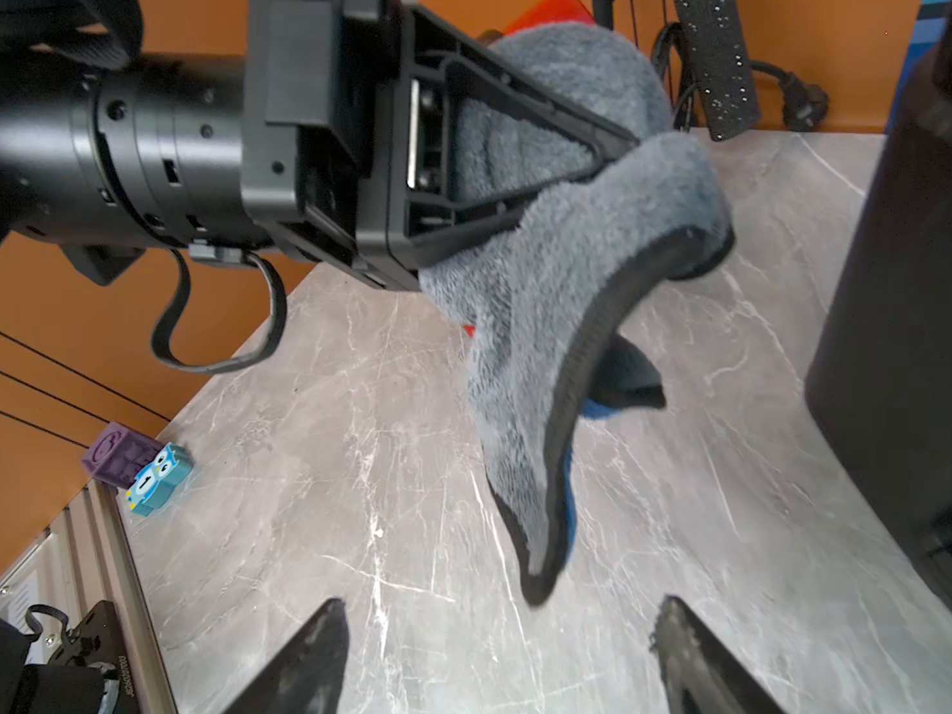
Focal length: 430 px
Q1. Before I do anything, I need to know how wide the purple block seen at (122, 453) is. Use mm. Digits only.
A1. 60

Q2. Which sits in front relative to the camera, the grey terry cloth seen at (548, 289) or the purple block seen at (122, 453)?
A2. grey terry cloth

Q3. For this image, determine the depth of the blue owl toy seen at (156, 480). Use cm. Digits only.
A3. 49.8

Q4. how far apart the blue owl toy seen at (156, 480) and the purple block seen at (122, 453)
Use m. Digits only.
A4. 0.051

